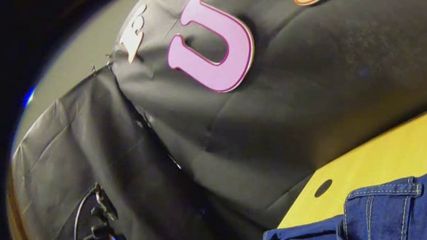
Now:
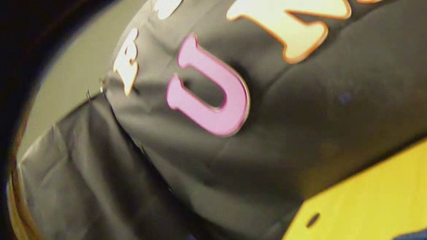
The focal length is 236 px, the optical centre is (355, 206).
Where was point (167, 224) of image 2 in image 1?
[166, 190]
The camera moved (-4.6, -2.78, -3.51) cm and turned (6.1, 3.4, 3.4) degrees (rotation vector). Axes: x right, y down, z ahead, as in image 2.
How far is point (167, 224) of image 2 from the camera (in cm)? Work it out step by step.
Same point in image 1: (166, 190)
Lens distortion: too large to triangulate
Depth by eye: about 62.4 cm
